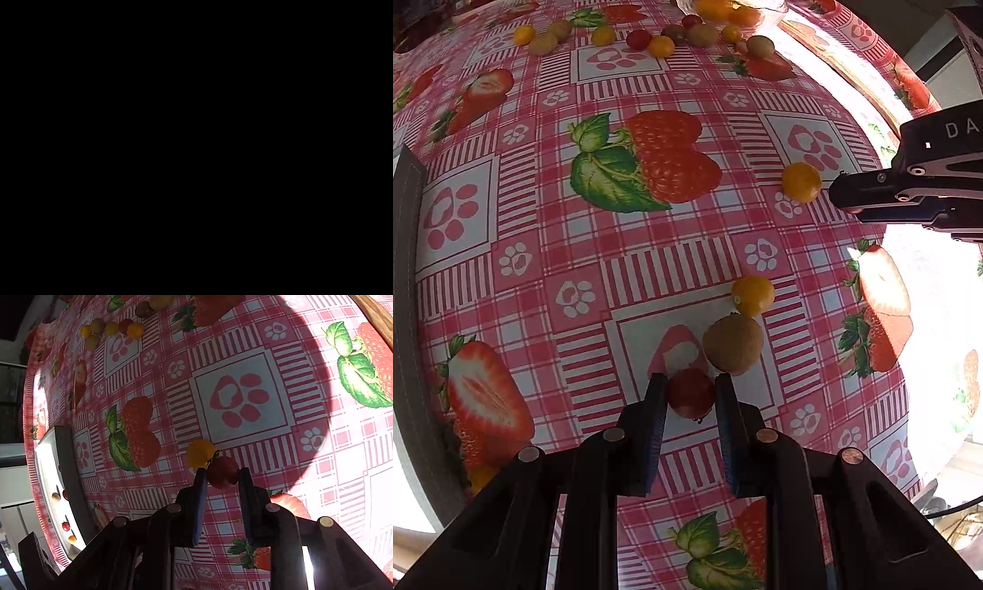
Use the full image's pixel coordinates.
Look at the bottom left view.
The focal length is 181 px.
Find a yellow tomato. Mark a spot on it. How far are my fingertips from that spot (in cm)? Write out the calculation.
Where the fingertips would meet: at (223, 478), depth ≈ 12.9 cm
Yellow tomato: at (199, 453), depth ≈ 13.6 cm
Forward = object depth − fingertip depth = 13.6 − 12.9 = 0.7 cm
Right of the fingertips ≈ -1.8 cm
Down from the fingertips ≈ -1.7 cm
Total distance = √(forward² + right² + down²) = √(0.7² + (-1.8)² + (-1.7)²) = 2.6 cm
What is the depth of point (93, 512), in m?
0.215
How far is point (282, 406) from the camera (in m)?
0.132
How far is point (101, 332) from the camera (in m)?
0.209
